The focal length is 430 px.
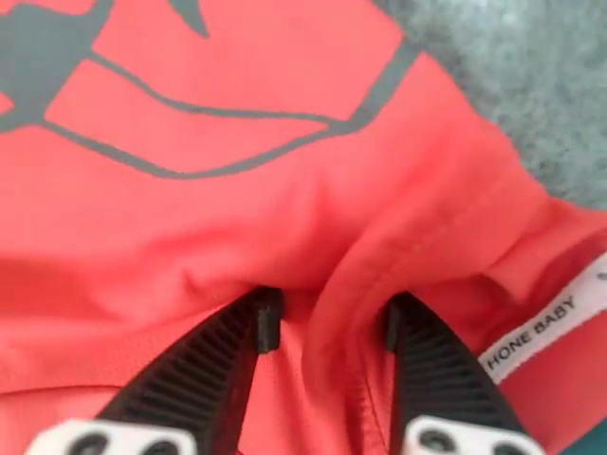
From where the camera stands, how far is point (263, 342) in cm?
11.7

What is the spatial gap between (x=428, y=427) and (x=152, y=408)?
5.1cm

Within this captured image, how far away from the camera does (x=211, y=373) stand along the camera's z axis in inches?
3.61

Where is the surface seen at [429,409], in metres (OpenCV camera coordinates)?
(0.022, 0.035, 0.082)

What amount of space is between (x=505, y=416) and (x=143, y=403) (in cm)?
6.8

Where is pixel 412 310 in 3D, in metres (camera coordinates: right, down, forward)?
(0.026, 0.022, 0.112)

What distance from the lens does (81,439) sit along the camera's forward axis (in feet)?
0.231

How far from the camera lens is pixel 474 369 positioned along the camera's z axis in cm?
9.2

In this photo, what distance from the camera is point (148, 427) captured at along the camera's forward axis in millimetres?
75

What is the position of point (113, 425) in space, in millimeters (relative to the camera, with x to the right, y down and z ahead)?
(-34, 34, 74)

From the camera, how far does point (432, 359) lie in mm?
96

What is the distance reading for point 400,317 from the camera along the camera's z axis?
0.110 metres

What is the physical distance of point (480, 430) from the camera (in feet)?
0.242

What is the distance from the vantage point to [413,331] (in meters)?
0.105
